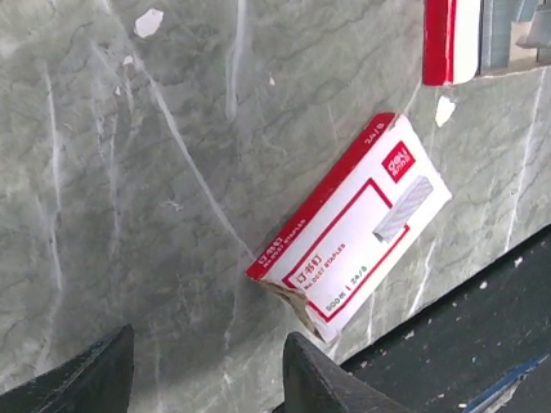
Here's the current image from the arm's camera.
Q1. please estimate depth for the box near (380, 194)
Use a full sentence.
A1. The estimated depth of the box near (380, 194) from the camera is 16.0 centimeters.

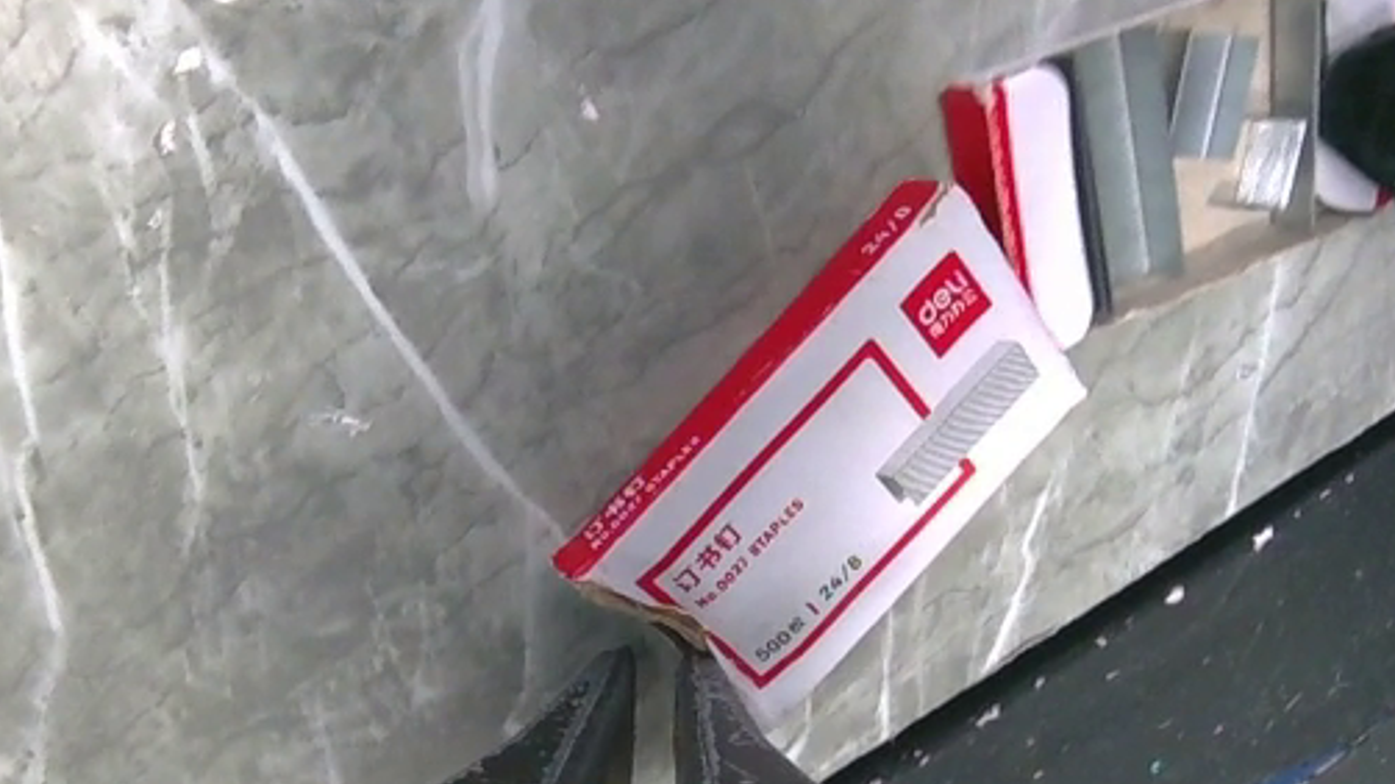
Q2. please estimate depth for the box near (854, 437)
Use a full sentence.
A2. The estimated depth of the box near (854, 437) from the camera is 14.0 centimeters.

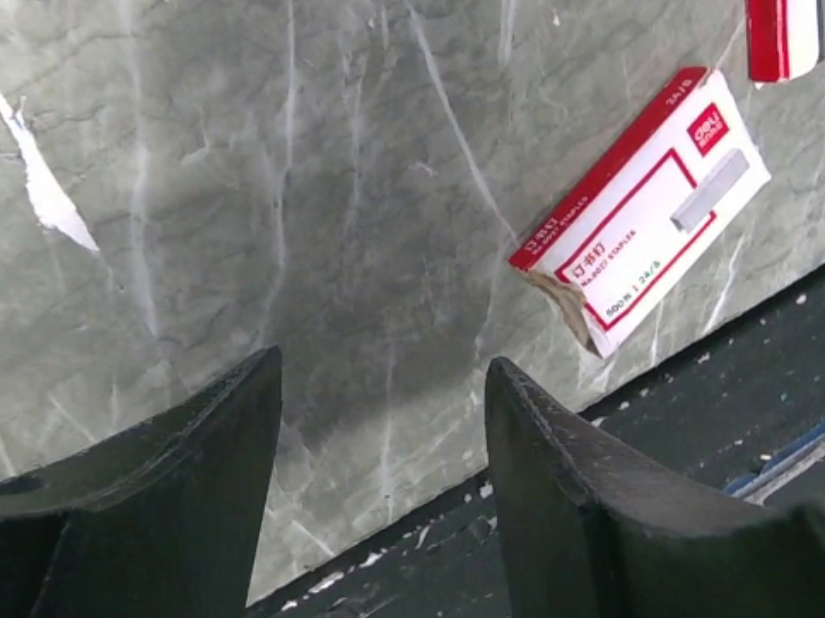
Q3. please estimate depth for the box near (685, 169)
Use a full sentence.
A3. The estimated depth of the box near (685, 169) from the camera is 16.7 centimeters.

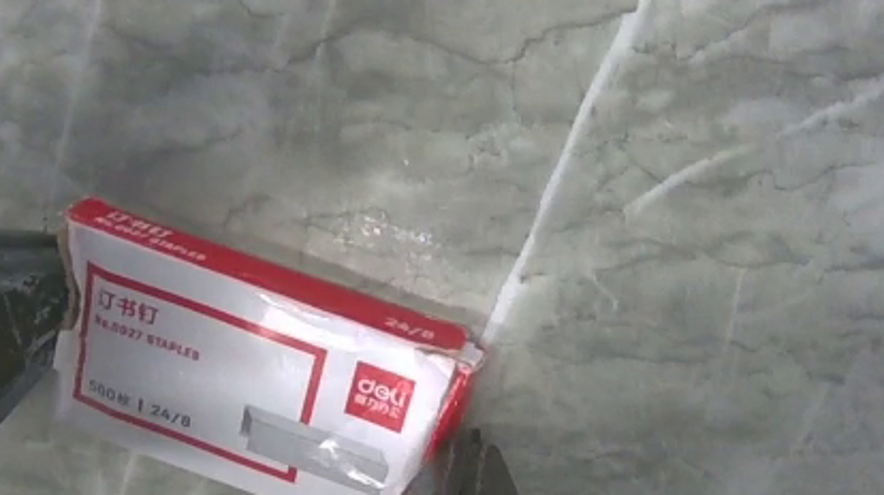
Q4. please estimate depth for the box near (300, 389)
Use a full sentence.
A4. The estimated depth of the box near (300, 389) from the camera is 14.1 centimeters.

